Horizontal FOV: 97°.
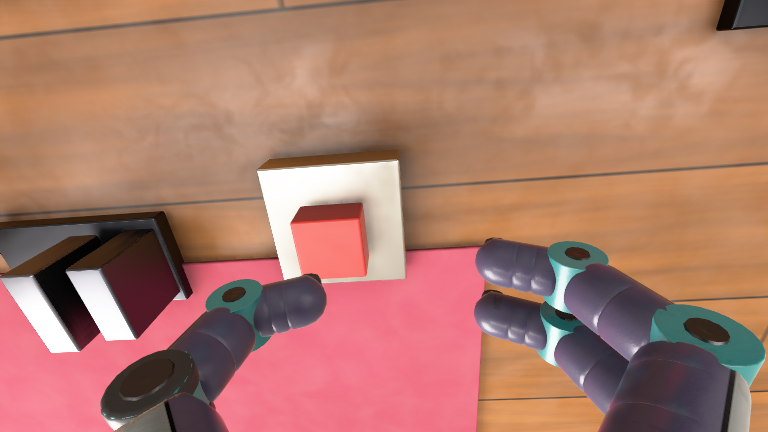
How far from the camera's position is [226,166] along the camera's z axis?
289 millimetres

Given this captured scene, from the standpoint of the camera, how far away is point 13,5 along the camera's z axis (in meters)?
0.24

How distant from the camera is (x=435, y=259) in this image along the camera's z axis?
1.038ft

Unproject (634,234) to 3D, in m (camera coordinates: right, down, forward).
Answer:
(0.227, 0.017, 0.308)

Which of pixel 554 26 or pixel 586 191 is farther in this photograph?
pixel 586 191

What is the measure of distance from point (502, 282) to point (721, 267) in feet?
1.21

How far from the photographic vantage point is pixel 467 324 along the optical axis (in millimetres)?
350

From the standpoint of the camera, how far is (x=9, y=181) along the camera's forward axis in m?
0.30

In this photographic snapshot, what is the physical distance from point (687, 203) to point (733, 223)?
0.05m

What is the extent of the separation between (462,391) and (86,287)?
1.228ft

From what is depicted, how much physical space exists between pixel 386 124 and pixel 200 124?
0.15 metres

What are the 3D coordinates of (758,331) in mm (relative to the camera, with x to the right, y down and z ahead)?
(390, 120, 353)

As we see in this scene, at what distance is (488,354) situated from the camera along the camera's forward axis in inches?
14.83

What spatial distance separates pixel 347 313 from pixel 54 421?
17.01 inches

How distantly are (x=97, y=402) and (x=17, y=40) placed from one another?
407 mm

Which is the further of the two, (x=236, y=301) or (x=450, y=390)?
(x=450, y=390)

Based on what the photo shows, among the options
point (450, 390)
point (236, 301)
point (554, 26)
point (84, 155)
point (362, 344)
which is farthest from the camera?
point (450, 390)

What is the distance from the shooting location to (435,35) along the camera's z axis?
243 millimetres

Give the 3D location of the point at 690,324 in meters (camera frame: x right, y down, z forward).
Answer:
(0.055, 0.019, 0.061)

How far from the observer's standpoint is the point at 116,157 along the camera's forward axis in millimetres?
288

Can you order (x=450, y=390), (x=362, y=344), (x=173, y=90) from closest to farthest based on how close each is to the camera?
(x=173, y=90) → (x=362, y=344) → (x=450, y=390)

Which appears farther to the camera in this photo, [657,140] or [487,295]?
[657,140]

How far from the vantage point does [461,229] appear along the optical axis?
31.0 cm
